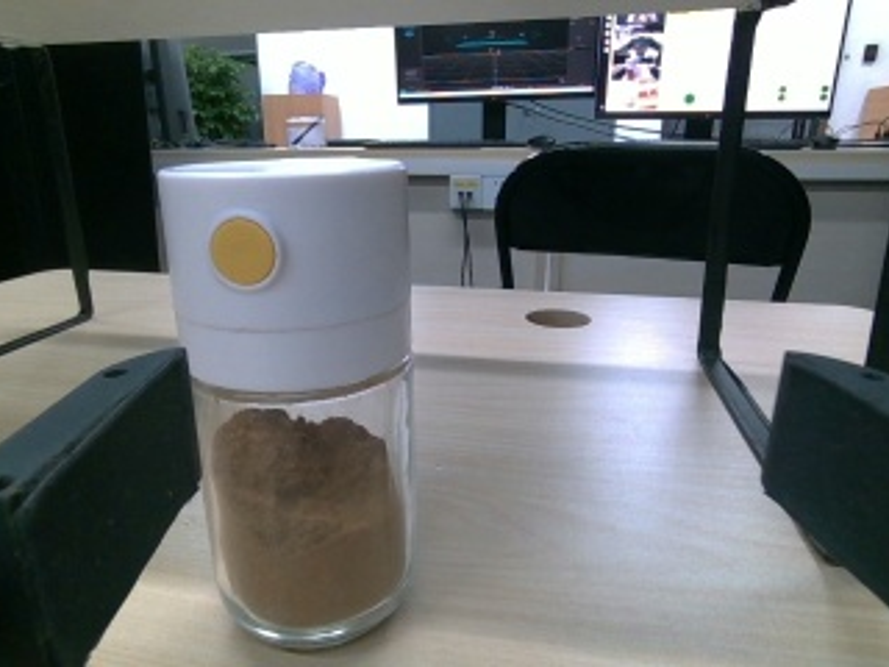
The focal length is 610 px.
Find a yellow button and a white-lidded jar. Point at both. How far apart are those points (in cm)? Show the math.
Yellow button: at (243, 248), depth ≈ 12.5 cm
White-lidded jar: at (284, 229), depth ≈ 12.5 cm
Gap across the image ≈ 1.0 cm
Depth gap = 12.5 − 12.5 = 0.0 cm
Straight-line distance = √(gap across the image² + depth gap²) = √(1.0² + 0.0²) = 1.0 cm
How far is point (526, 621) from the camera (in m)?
0.18
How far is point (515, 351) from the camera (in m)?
0.40
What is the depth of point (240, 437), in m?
0.14
